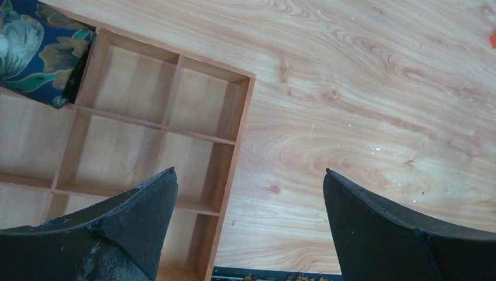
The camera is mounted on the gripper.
**Is it a move to the right to line the TCP up with the wooden divided tray at x=235, y=146?**
no

**If we only count the gripper's forward direction, how far is the wooden divided tray at x=235, y=146 from the fingertips? A rough figure will do. Don't use digits.**
ten centimetres

